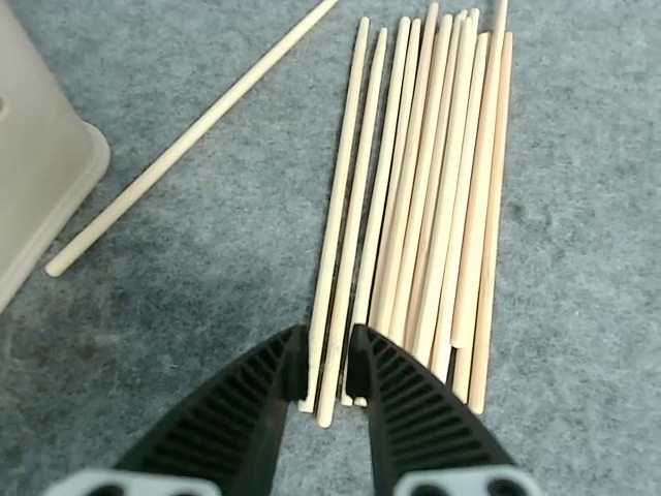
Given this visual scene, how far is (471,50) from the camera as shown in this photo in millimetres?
228

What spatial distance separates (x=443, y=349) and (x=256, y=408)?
98 mm

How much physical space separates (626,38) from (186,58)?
230 millimetres

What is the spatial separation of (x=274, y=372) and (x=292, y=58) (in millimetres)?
166

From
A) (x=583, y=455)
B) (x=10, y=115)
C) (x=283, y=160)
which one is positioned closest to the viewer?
(x=10, y=115)

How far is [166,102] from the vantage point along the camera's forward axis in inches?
8.12

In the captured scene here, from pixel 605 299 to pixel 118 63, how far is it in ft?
0.772

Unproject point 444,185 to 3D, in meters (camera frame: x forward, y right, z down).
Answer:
(0.201, 0.044, -0.027)

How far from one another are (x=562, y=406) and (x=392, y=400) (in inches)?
4.31

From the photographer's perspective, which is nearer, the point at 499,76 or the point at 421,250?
the point at 421,250

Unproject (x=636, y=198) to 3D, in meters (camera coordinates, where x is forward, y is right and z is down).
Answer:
(0.214, 0.134, -0.023)

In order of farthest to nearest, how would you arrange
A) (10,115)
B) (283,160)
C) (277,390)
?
1. (283,160)
2. (10,115)
3. (277,390)

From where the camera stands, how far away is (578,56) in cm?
24.3

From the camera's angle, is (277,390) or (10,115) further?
(10,115)

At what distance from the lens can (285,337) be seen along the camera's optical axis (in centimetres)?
12.2

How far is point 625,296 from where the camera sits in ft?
0.640

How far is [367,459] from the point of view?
162 millimetres

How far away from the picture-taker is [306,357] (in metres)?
0.125

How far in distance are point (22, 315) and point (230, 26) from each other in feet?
0.512

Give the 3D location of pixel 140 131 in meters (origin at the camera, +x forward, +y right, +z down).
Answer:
(0.200, -0.086, -0.050)

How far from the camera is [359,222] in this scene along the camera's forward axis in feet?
0.639

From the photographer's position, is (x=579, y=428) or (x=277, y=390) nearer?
(x=277, y=390)

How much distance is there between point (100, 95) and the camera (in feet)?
0.670
